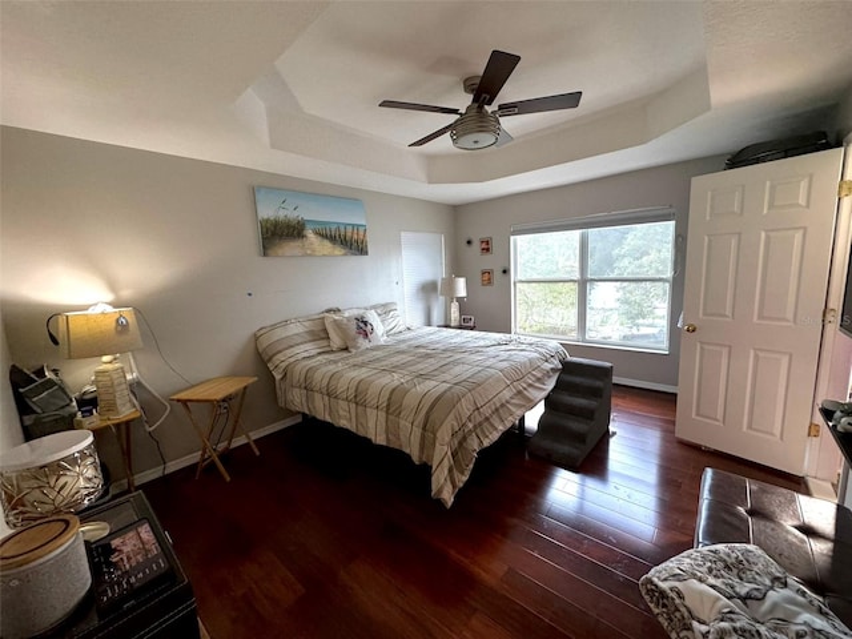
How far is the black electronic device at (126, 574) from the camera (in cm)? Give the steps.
Opposite edges: (94, 594), (169, 560)
Real size ~ 17.9 cm
Apparent size = sqrt((169 - 94)**2 + (594 - 560)**2) = 82 px
Focal length ~ 340 px
Depth = focal length * real size / apparent size = 340 * 17.9 / 82 = 74.2 cm
